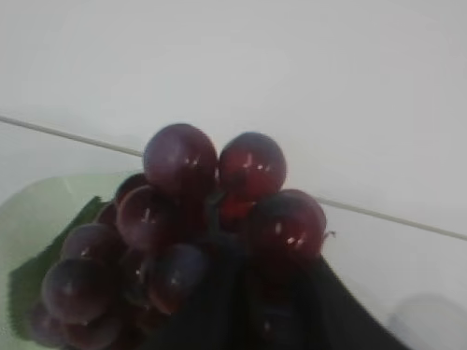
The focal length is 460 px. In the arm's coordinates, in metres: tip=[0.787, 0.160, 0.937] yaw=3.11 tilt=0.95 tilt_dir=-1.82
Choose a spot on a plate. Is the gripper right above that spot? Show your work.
Plate: at (8, 245)
Where the gripper would land: (269, 284)
Gap right in the picture ≈ -0.094 m
Gap up in the picture ≈ 0.048 m
Picture right, in the arm's axes = (cos(yaw), sin(yaw)) = (cos(3.11), sin(3.11)) = (-1.000, 0.032)
Picture up, in the arm's axes = (-sin(yaw), cos(yaw)) = (-0.032, -1.000)
Move = gap right * picture right + gap up * picture up = -0.094 * (-1.000, 0.032) + 0.048 * (-0.032, -1.000) = (0.092, -0.051) m
Goal = tip + move = (0.787, 0.160) + (0.092, -0.051) = (0.879, 0.109) m
Distance to move = sqrt(0.092^2 + (-0.051)^2) = 0.105 m
Lined up (within 0.02 m)? 0.105 >= 0.02, so no
